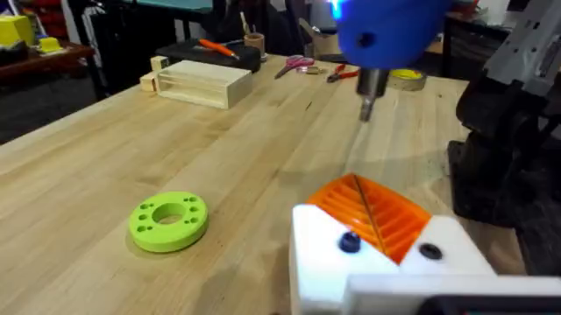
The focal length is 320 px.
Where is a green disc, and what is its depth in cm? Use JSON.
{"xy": [168, 221], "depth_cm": 38.6}
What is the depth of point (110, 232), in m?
0.38
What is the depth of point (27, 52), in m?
1.27
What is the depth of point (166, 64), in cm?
77.3
